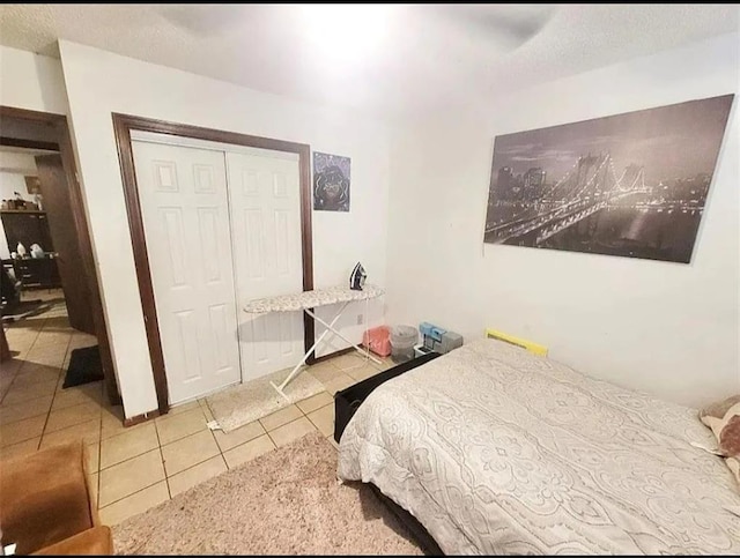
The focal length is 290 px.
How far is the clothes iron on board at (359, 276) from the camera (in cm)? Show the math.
Edges: (360, 262), (353, 290)
Actual span ≈ 27.3 cm
Span in pixels = √((360 − 353)² + (290 − 262)²) = 29 px
Depth = focal length × actual span ÷ span in pixels = 290 × 27.3 ÷ 29 = 273.0 cm
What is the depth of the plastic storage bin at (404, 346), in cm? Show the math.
Edges: (403, 324), (403, 362)
Actual span ≈ 37.5 cm
Span in pixels = 362 − 324 = 38 px
Depth = focal length × actual span ÷ span in pixels = 290 × 37.5 ÷ 38 = 286.2 cm
